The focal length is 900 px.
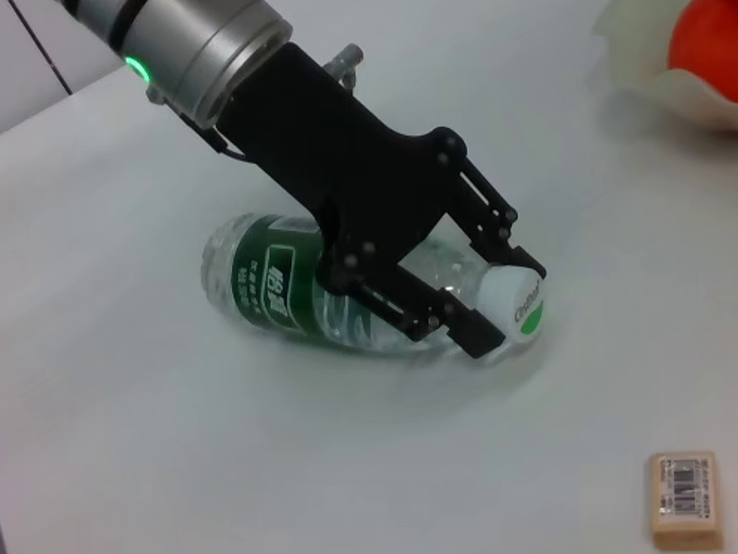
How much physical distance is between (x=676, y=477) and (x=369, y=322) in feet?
0.480

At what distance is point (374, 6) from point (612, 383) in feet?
1.711

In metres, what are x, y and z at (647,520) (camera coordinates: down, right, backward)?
(0.084, 0.097, -0.314)

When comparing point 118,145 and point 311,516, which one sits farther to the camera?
point 118,145

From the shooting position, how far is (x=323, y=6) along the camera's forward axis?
2.758 ft

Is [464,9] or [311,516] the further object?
[464,9]

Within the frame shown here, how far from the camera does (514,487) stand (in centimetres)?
34.6

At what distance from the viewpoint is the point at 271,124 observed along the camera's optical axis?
1.114 ft

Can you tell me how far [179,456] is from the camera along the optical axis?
17.02 inches

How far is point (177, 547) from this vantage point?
388mm

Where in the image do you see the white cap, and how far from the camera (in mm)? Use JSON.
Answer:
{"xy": [517, 303], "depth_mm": 374}

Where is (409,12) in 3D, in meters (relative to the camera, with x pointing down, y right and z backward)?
(-0.223, 0.035, -0.755)

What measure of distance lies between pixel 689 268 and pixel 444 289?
119 millimetres

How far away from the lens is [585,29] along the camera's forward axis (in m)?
0.615

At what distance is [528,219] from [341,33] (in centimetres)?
36.7

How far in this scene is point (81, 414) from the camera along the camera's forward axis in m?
0.487

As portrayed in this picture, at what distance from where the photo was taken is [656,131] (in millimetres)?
491

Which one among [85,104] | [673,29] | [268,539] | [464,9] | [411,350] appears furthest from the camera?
[85,104]
